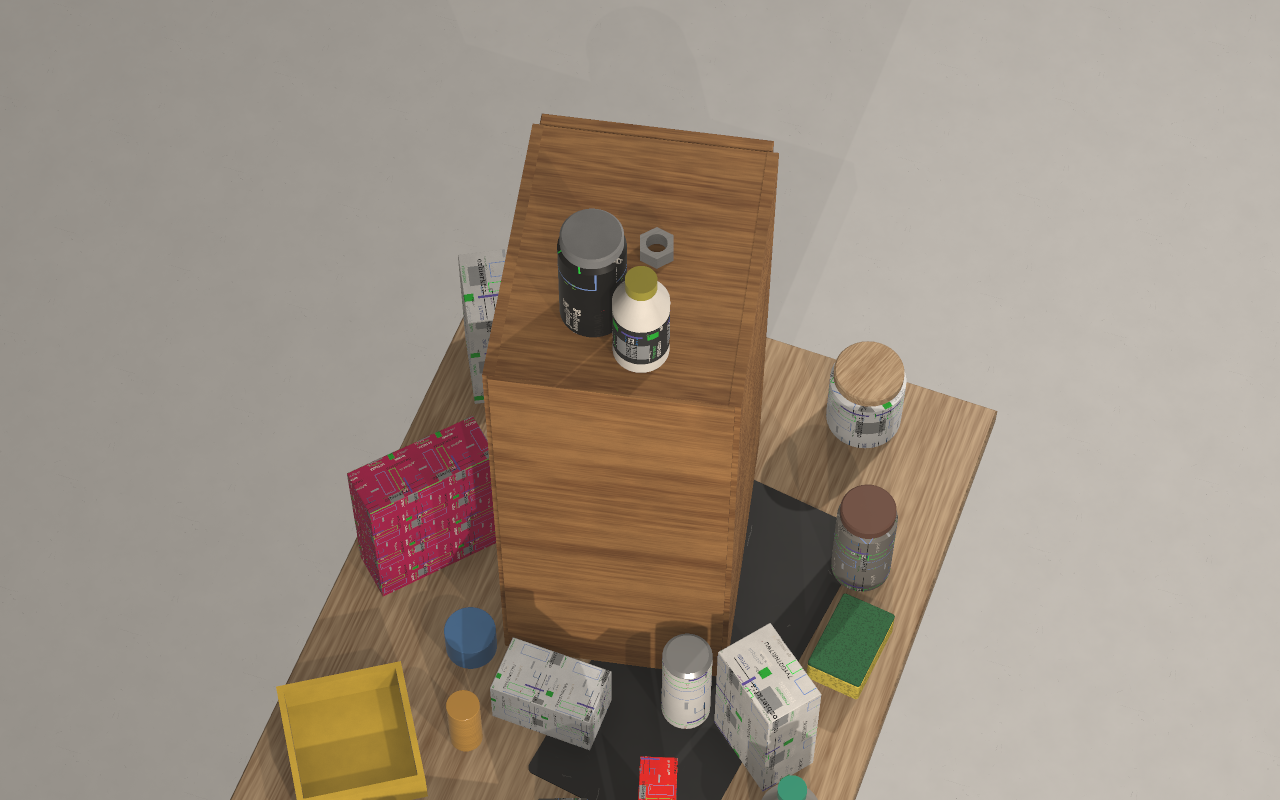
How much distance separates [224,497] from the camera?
4.377 metres

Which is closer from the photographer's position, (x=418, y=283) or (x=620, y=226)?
(x=620, y=226)

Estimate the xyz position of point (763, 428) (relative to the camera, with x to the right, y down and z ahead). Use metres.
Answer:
(0.142, 0.033, 3.510)

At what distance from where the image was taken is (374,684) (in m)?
3.328

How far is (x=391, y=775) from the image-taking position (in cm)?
328.6

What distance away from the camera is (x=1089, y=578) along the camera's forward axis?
431.2 centimetres

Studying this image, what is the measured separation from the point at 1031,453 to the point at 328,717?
1.445m

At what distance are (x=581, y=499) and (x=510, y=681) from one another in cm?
31.0

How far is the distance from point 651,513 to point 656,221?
0.300 meters

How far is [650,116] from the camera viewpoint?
4.720 m

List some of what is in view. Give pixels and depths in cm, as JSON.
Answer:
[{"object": "bottle", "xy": [641, 321], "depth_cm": 279.8}, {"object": "box", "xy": [551, 693], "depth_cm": 325.7}]

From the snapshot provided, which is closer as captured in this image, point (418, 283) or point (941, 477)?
point (941, 477)

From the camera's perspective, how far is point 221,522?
435.6 centimetres

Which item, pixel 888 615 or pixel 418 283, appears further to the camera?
pixel 418 283

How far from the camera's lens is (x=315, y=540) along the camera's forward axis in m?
4.341

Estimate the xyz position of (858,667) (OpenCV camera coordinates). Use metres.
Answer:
(0.237, 0.290, 3.313)

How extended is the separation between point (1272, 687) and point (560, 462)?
1.600 meters

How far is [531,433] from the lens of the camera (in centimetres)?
294.4
